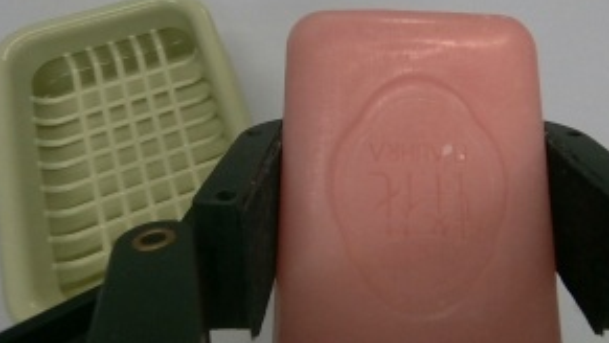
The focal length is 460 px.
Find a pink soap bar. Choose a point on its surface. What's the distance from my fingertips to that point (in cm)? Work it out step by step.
Where the fingertips would meet: at (398, 158), depth ≈ 11.4 cm
Pink soap bar: at (417, 295), depth ≈ 6.8 cm
Forward = object depth - fingertip depth = 6.8 - 11.4 = -4.6 cm
Right of the fingertips ≈ -0.1 cm
Down from the fingertips ≈ 1.8 cm
Total distance = √(forward² + right² + down²) = √((-4.6)² + (-0.1)² + 1.8²) = 4.9 cm
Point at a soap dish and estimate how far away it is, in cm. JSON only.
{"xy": [118, 116], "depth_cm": 18.1}
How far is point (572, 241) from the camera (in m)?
0.076
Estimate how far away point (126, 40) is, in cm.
19.1
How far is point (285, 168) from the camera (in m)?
0.077
